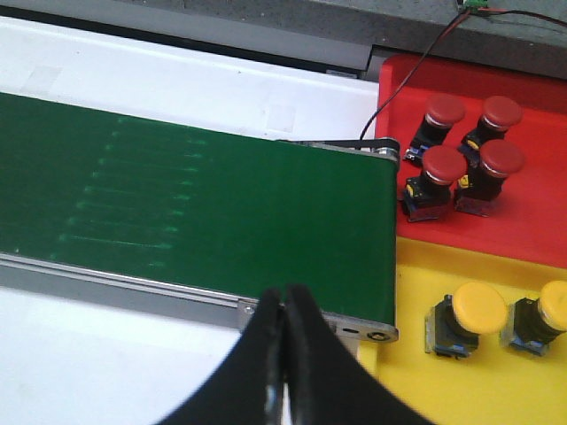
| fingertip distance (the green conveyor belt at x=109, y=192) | 268 millimetres |
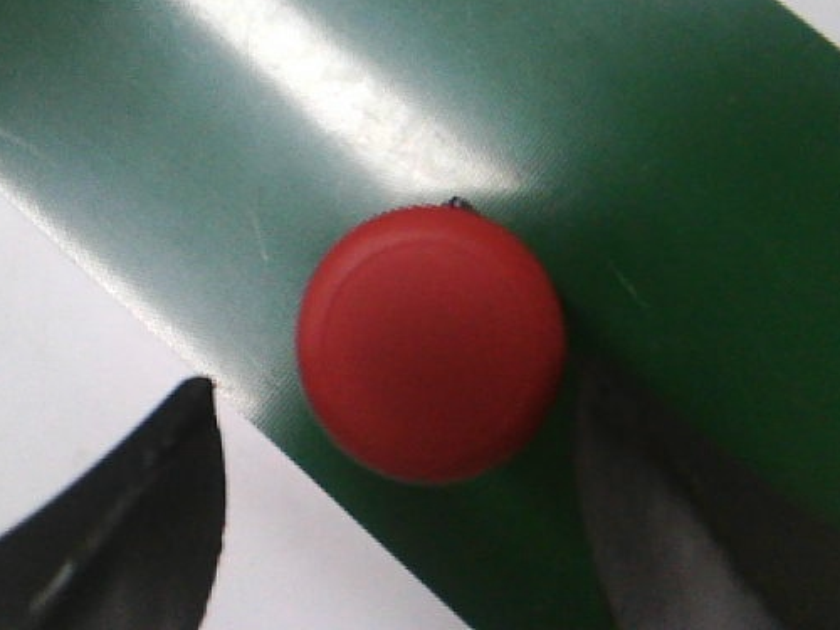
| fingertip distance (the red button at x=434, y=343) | 16 millimetres |
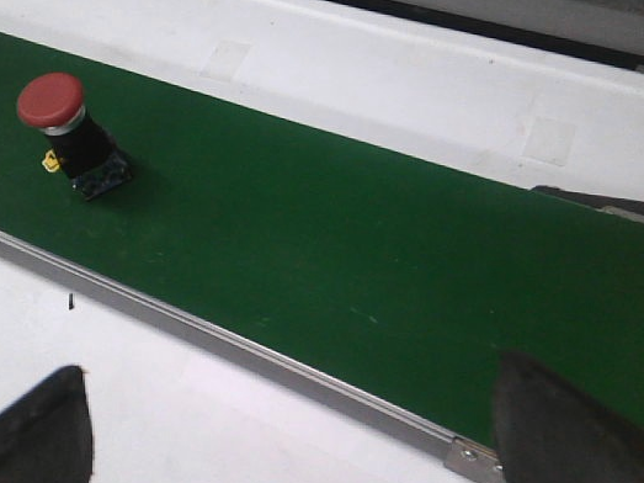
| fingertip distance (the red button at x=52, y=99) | 273 millimetres |
